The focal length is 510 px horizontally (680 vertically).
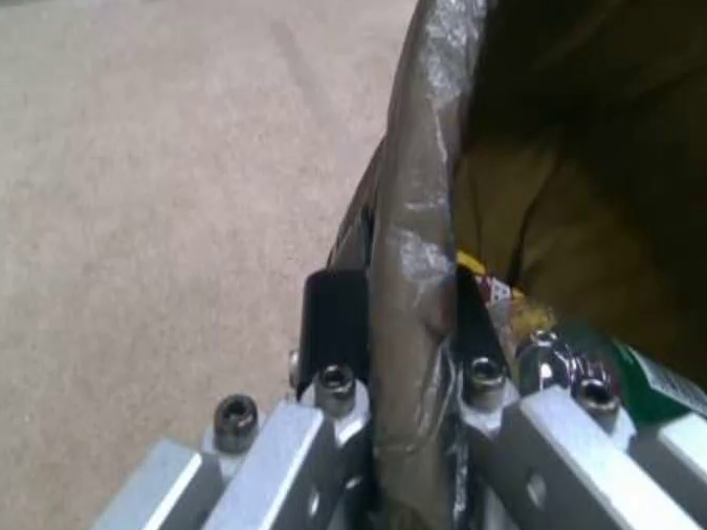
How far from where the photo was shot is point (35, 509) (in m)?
0.54

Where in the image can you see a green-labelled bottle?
[671,387]

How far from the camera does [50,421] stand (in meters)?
0.60

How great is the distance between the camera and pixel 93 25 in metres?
1.17

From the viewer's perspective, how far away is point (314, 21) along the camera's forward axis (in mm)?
1278

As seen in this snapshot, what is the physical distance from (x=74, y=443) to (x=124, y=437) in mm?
54

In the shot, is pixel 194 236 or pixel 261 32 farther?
pixel 261 32

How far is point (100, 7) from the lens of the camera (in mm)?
1224

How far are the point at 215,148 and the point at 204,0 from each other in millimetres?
522

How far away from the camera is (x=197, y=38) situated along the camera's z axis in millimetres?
1171

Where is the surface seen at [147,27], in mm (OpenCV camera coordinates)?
(-487, -421, 1186)

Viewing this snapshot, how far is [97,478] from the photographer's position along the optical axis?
0.57 meters

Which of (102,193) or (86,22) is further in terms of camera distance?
(86,22)

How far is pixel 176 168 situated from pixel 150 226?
123 millimetres

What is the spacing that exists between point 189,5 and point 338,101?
0.49m

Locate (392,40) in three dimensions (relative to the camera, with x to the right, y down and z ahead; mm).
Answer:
(93, -411, 1245)

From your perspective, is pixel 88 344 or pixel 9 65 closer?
pixel 88 344

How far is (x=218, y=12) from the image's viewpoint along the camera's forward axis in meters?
1.26
